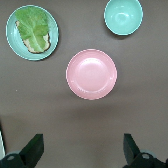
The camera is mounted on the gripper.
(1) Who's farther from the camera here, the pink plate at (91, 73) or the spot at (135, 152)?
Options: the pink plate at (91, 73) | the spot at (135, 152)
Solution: the pink plate at (91, 73)
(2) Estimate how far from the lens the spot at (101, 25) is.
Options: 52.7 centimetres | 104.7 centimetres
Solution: 52.7 centimetres
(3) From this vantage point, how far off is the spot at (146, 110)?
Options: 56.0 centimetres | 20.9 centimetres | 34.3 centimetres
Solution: 56.0 centimetres
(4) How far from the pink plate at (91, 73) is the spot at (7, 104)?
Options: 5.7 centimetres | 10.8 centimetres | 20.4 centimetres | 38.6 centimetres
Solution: 38.6 centimetres
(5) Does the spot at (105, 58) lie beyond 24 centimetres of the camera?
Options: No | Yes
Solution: Yes
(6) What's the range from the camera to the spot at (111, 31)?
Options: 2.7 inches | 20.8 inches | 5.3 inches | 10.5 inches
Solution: 20.8 inches
